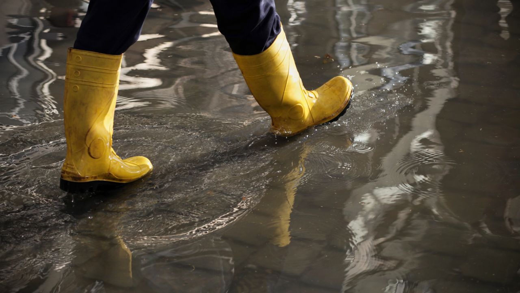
Q1. Give the true size of the muddy yellow boot near [94, 125] along its longest axis. No need to be exact.
A1. Roughly 0.4 m at its longest.

Q2. Give me the depth of the boot sole near [87, 186]. No need to be exact.
A2. Estimated at 2.1 m.

